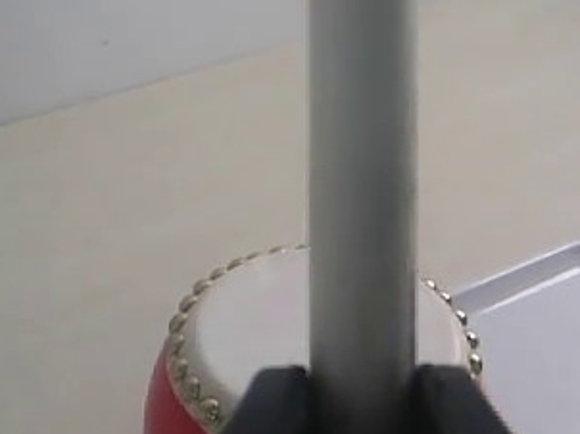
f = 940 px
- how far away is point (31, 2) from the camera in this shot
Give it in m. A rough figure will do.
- About 0.66 metres.
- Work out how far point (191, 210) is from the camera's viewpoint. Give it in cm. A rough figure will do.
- Somewhere near 62 centimetres.
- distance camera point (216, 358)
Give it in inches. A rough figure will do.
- Roughly 14 inches from the viewpoint.
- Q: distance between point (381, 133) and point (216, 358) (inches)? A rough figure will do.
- That's roughly 10 inches.
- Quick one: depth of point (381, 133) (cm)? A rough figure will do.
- It's roughly 10 centimetres from the lens.
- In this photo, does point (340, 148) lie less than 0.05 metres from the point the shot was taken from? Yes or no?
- No
